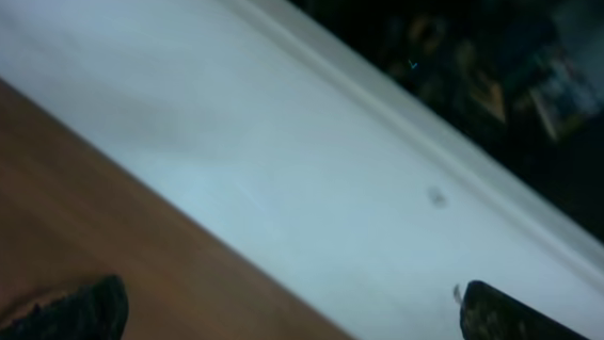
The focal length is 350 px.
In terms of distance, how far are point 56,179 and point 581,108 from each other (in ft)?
7.420

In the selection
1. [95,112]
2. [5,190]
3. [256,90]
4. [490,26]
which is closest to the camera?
[256,90]

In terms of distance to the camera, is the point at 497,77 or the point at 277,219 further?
the point at 497,77

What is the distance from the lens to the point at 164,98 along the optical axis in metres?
0.504

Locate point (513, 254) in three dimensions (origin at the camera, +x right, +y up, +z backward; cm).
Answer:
(26.9, -10.7, -44.1)

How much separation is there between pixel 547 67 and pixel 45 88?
7.128 ft

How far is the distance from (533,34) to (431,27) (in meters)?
0.499

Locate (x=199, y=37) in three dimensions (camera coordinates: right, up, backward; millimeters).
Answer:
(-130, 167, -433)

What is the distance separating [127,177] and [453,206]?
20.59 inches

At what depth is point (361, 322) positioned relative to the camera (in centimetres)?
62.3

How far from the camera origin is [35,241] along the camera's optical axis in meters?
0.469

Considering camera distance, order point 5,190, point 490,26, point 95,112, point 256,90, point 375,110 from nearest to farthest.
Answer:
point 375,110
point 256,90
point 5,190
point 95,112
point 490,26

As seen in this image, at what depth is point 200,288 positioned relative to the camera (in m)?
0.550

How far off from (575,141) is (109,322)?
166.3 cm

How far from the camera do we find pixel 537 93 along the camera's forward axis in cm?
189.0

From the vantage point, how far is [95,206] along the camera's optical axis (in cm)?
54.2

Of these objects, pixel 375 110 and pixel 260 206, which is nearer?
pixel 375 110

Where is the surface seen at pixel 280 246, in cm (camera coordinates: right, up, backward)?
(-3.7, -13.0, -58.8)

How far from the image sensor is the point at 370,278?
0.556 meters

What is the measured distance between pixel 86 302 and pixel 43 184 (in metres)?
0.563

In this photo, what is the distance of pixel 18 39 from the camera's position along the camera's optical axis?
54.2 centimetres

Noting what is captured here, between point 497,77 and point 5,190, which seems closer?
point 5,190

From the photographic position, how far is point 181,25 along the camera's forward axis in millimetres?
432
